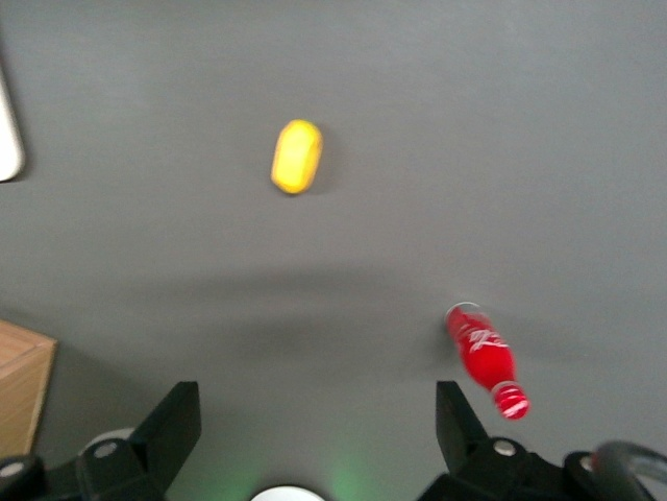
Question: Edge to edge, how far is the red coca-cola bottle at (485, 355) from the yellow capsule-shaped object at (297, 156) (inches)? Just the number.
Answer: 9.3

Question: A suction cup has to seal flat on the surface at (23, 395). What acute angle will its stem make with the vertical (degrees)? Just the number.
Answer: 90

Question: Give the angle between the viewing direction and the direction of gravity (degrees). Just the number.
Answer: 15

